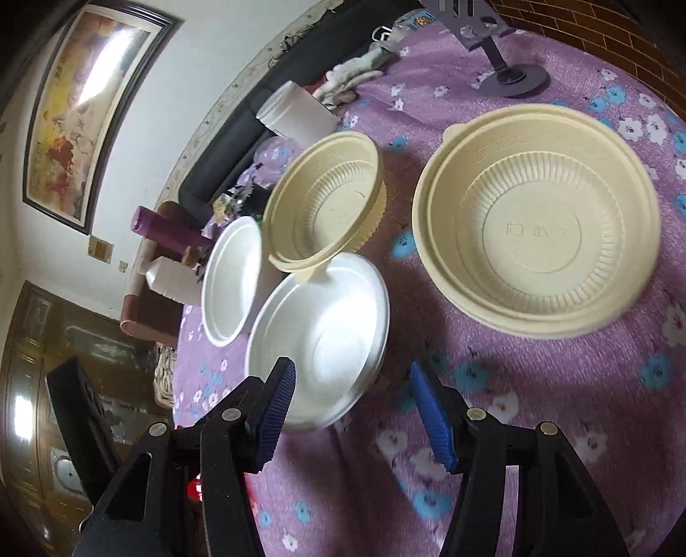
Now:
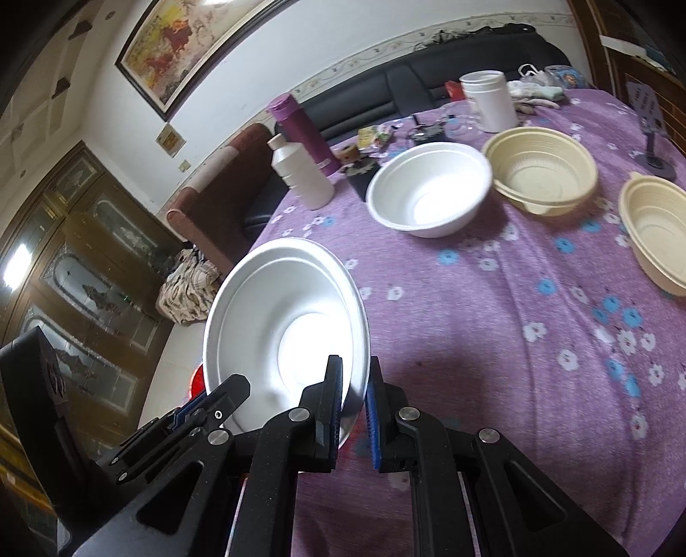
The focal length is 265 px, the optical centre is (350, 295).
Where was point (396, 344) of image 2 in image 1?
hidden
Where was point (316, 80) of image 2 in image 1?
[195, 139]
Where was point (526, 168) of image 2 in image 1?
[328, 196]
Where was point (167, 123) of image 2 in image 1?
[90, 235]
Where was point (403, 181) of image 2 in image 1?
[228, 273]
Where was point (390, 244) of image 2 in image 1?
[240, 340]
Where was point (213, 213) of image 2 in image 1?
[158, 307]
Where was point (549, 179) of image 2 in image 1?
[354, 196]
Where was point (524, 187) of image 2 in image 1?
[326, 223]
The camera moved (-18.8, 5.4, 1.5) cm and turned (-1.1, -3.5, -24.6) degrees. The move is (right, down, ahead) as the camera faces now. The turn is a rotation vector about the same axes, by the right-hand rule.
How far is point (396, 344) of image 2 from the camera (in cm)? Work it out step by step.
Same point in image 1: hidden, so can't triangulate
Depth by eye ≈ 24.3 cm
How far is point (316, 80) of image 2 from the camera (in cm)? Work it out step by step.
Same point in image 1: (195, 139)
Lens distortion: too large to triangulate
Depth by eye ≈ 127.0 cm
